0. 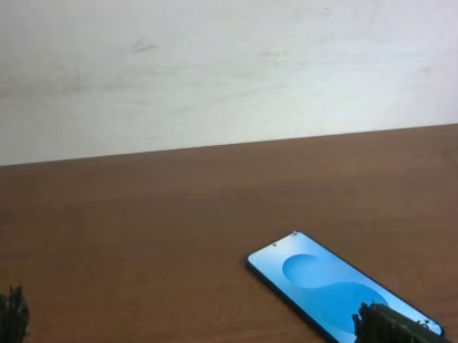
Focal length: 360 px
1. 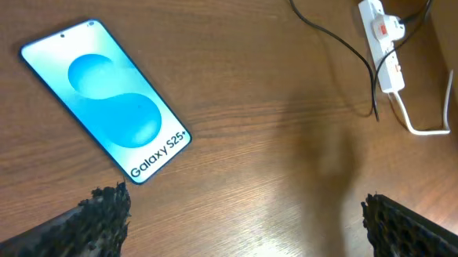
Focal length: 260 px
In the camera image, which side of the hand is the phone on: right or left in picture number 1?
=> left
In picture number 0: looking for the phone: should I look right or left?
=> right
